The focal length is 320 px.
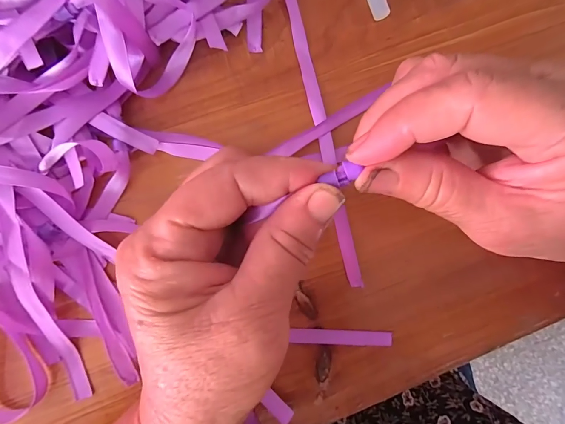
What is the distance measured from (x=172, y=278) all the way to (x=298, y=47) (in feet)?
0.574

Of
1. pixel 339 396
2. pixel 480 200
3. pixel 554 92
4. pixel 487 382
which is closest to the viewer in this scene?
pixel 554 92

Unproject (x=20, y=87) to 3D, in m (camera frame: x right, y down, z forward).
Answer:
(-0.140, -0.068, 0.185)

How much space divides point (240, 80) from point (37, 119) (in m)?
0.118

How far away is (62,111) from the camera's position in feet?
0.646

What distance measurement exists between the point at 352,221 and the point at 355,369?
10.4 centimetres

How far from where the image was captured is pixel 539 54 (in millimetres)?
228

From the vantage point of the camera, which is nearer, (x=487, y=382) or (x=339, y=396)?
(x=339, y=396)

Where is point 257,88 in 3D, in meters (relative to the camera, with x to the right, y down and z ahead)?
(-0.016, -0.083, 0.216)

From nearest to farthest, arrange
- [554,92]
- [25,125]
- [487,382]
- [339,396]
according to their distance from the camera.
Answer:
[554,92]
[25,125]
[339,396]
[487,382]

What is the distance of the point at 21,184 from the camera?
0.192 meters

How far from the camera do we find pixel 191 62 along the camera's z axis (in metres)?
0.211

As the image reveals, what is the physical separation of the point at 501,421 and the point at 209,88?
0.335m

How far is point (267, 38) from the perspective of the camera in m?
0.216

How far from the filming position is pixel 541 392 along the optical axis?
3.368ft

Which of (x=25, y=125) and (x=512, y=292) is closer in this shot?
(x=25, y=125)

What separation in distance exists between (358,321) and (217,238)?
143 millimetres

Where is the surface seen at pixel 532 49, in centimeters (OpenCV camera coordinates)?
(19.1, -12.4, 22.7)

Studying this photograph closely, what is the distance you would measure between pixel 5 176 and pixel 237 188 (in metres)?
0.152

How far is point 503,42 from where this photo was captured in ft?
0.740

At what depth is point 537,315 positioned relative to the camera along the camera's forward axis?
0.237 metres

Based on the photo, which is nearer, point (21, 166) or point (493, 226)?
point (493, 226)

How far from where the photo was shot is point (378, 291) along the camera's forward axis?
0.226m
